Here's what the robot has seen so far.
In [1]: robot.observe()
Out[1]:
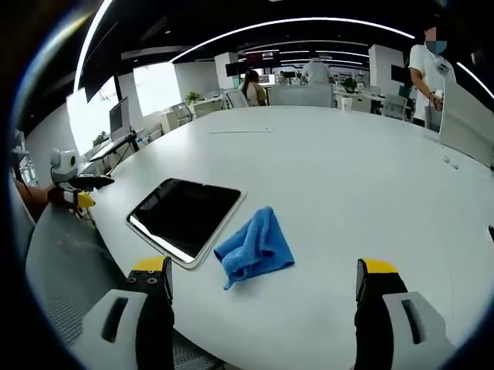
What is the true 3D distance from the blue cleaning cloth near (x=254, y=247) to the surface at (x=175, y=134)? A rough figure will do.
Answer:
91 centimeters.
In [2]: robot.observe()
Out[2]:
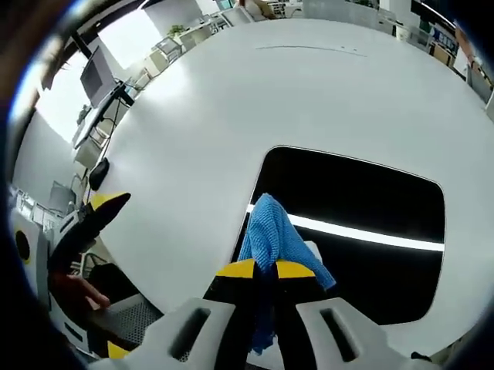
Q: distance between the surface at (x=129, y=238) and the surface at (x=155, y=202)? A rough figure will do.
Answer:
8 centimeters.
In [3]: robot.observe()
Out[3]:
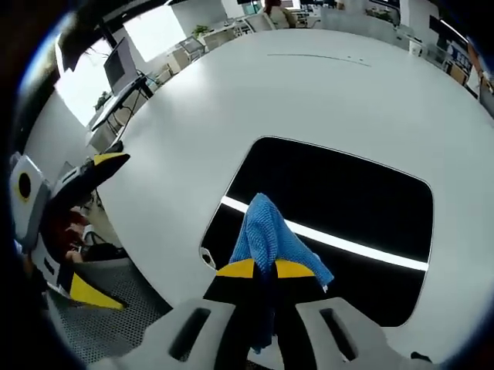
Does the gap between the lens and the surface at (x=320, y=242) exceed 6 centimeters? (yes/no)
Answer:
Yes.
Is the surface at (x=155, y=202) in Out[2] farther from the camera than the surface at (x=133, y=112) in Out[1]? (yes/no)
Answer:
No.
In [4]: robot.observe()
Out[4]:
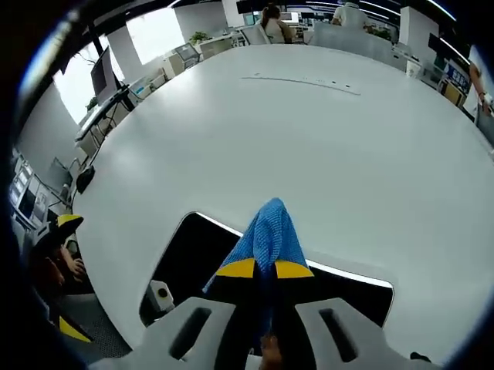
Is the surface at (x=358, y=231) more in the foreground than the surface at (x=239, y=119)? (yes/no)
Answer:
Yes.
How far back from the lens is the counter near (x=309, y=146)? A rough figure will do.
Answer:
19 centimeters.
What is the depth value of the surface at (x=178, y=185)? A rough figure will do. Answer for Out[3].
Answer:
20 centimeters.
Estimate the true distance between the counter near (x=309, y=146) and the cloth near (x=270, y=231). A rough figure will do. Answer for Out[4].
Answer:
13 centimeters.
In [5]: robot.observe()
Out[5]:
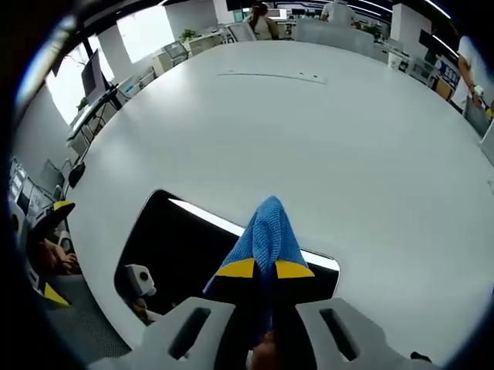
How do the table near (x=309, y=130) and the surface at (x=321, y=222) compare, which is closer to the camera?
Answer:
The surface at (x=321, y=222).
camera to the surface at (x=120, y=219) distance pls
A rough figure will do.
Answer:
17 centimeters.
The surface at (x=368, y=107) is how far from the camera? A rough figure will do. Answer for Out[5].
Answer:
23 centimeters.
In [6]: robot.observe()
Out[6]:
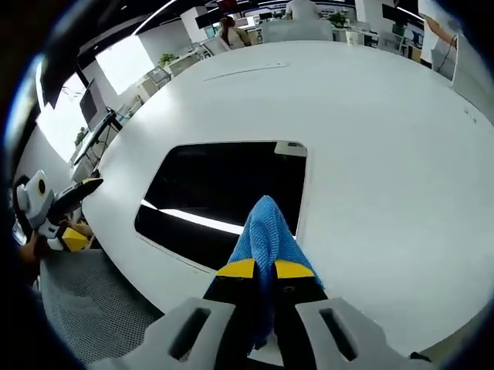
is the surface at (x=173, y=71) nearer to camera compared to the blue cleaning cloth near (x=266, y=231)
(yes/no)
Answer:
No.
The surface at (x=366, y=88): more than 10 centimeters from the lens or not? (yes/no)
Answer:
Yes.
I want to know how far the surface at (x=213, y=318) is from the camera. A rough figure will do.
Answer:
5 centimeters.
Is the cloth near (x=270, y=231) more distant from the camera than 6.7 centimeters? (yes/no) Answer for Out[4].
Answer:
Yes.
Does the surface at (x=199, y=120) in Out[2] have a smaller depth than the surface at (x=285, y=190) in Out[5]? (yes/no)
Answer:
No.
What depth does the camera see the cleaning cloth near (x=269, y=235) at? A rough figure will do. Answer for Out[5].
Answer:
10 centimeters.
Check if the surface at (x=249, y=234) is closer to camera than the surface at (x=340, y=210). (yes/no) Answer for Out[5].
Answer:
Yes.
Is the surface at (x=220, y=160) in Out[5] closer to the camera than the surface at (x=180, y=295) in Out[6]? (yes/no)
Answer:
No.
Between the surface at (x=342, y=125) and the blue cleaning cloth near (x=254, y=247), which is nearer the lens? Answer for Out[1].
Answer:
The blue cleaning cloth near (x=254, y=247).
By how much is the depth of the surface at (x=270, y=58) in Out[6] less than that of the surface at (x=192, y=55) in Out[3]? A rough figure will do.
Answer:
167 centimeters.
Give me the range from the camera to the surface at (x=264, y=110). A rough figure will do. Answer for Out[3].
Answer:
22 centimeters.
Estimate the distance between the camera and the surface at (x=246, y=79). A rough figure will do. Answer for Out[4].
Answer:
35 centimeters.
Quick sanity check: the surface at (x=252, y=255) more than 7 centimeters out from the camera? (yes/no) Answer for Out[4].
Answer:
Yes.
